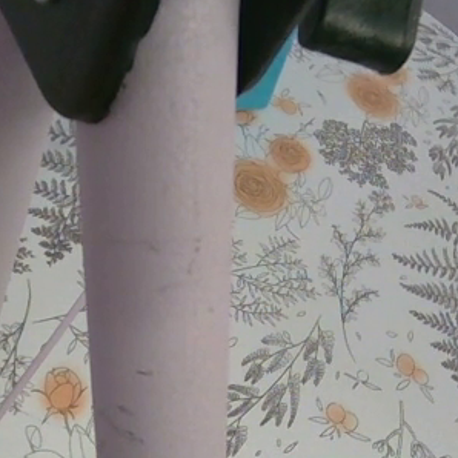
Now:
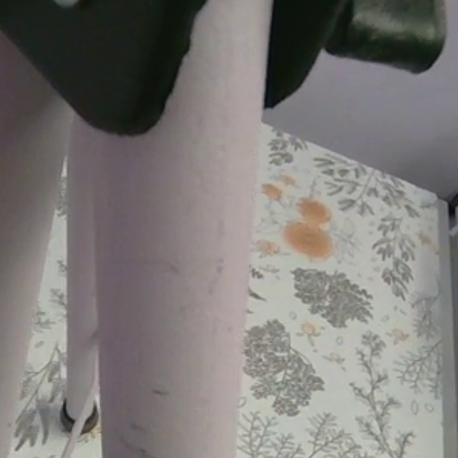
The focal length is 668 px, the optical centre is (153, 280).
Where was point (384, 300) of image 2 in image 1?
out of view
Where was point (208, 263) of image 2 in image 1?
moved
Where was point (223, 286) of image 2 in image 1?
moved
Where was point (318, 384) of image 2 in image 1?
out of view
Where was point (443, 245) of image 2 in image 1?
out of view
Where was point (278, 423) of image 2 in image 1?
out of view
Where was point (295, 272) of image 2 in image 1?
out of view
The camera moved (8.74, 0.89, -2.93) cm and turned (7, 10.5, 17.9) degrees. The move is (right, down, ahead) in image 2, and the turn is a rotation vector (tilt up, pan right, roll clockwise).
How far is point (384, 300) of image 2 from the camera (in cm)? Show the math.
Match in image 1: out of view, so can't triangulate
Estimated depth ≈ 49.4 cm
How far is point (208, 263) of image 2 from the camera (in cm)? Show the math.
Match in image 1: it moved, so can't triangulate
Estimated depth ≈ 5.6 cm
